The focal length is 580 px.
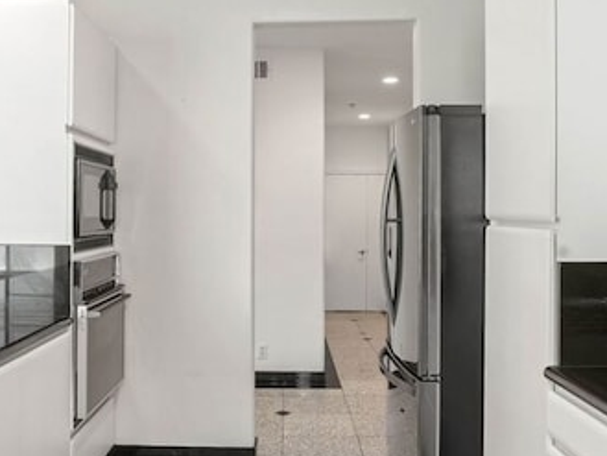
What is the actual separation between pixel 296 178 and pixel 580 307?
340 centimetres

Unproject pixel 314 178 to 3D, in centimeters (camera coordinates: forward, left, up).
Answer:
(493, -9, 43)

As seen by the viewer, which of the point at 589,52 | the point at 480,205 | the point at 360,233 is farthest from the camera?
the point at 360,233

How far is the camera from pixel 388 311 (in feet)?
9.11

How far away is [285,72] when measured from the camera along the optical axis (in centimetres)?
488

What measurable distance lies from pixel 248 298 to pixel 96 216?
3.06 feet

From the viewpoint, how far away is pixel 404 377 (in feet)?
8.25

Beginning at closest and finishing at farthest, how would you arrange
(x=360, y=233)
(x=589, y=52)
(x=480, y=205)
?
(x=589, y=52) → (x=480, y=205) → (x=360, y=233)

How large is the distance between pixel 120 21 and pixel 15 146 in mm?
1136

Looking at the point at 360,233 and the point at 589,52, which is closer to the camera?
the point at 589,52

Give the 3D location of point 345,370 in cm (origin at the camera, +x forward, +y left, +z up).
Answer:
(538, -38, -131)

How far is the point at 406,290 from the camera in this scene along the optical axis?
2499mm

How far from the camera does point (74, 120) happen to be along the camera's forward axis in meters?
2.40

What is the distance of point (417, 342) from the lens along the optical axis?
236 centimetres

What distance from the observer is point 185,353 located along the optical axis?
316cm

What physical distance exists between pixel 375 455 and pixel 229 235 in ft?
5.04

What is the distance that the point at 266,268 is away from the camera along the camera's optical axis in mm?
4936

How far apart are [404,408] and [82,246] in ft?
5.25

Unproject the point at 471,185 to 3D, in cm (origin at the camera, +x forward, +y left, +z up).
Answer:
(231, -66, 17)

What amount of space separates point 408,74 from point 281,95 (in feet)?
4.49

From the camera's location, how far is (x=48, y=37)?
2.35m

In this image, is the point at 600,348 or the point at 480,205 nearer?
the point at 600,348

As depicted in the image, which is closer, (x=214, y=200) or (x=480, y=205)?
(x=480, y=205)
